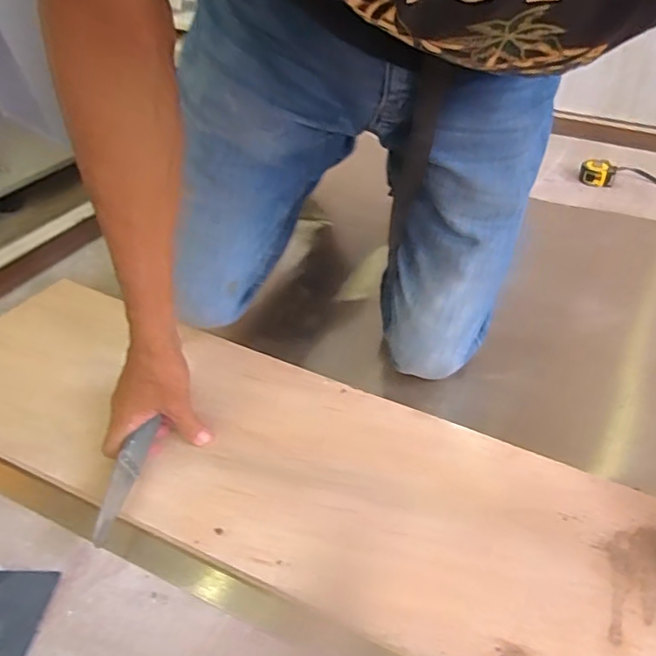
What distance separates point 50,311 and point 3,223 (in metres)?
1.141

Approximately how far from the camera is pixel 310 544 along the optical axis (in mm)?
470

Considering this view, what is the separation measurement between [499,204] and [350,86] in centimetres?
17.3

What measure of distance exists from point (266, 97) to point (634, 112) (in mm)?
1175

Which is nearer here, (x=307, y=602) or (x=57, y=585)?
(x=307, y=602)

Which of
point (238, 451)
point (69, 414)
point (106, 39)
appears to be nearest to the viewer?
point (106, 39)

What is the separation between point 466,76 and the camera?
461 millimetres

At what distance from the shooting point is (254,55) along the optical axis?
0.477 meters

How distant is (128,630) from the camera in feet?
1.456

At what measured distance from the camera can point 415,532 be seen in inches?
18.64

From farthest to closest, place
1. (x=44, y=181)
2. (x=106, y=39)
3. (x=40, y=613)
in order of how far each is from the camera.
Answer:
(x=44, y=181)
(x=40, y=613)
(x=106, y=39)

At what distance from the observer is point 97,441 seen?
0.585 metres

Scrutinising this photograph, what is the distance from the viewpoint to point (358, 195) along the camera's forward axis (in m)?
0.968

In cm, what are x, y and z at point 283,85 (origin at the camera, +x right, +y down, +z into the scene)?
(-3.2, -21.1, 49.0)

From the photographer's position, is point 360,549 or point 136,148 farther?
point 360,549

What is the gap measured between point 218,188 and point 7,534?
0.380 meters

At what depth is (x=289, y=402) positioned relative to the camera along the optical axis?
60.9 centimetres

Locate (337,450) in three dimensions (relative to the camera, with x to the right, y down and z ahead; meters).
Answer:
(0.015, 0.133, 0.548)

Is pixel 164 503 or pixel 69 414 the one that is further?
pixel 69 414

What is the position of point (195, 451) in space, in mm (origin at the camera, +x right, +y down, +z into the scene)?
(-129, 131, 555)

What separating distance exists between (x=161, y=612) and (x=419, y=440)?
0.936 ft

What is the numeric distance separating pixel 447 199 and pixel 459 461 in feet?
0.886

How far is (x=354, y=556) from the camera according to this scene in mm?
459
